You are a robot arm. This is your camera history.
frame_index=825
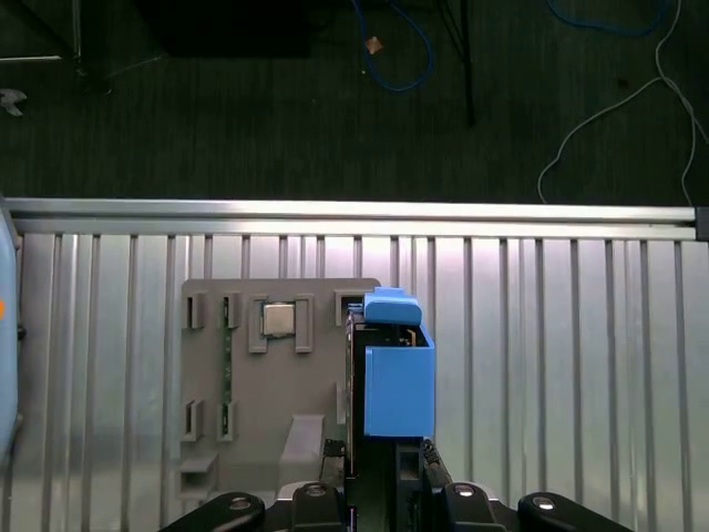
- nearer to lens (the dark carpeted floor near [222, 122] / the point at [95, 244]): point at [95, 244]
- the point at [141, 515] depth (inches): 17.5
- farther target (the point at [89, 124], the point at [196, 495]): point at [89, 124]
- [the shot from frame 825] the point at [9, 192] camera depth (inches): 49.5
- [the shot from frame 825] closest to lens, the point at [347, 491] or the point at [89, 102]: point at [347, 491]
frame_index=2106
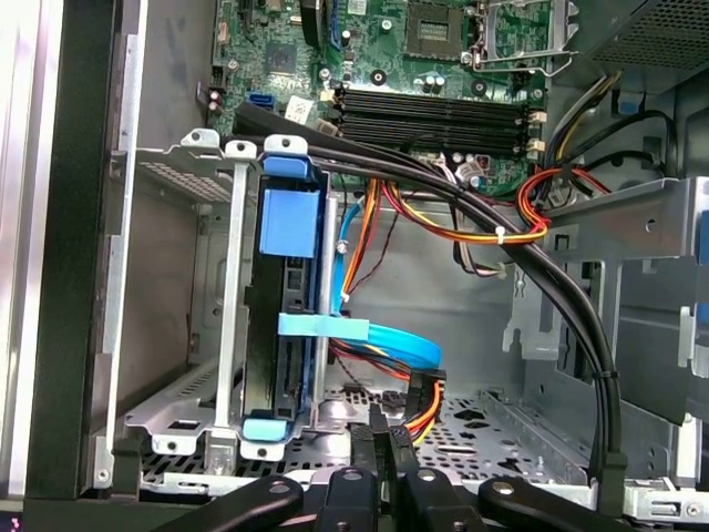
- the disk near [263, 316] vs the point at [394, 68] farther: point at [394, 68]
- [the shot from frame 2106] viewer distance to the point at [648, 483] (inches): 6.9
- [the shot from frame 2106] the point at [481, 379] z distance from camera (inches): 13.3
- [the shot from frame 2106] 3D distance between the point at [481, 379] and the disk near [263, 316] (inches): 8.6
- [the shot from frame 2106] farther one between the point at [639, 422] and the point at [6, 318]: point at [639, 422]
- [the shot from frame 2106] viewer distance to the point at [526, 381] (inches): 12.7
